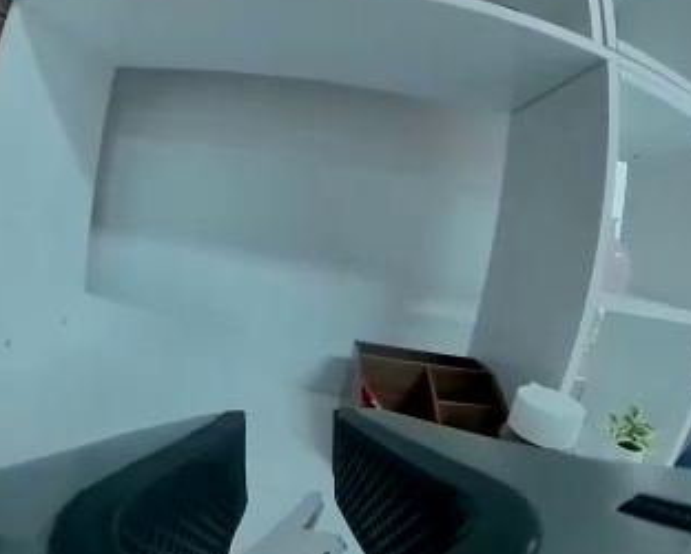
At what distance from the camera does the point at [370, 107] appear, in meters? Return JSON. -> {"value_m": 0.573}
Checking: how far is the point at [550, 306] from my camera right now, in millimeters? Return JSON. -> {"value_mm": 359}
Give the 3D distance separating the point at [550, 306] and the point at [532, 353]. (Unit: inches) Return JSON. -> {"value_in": 2.3}
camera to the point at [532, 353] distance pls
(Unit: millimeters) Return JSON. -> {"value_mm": 377}
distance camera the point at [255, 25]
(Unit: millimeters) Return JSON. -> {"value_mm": 320}
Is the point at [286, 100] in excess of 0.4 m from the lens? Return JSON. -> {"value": true}
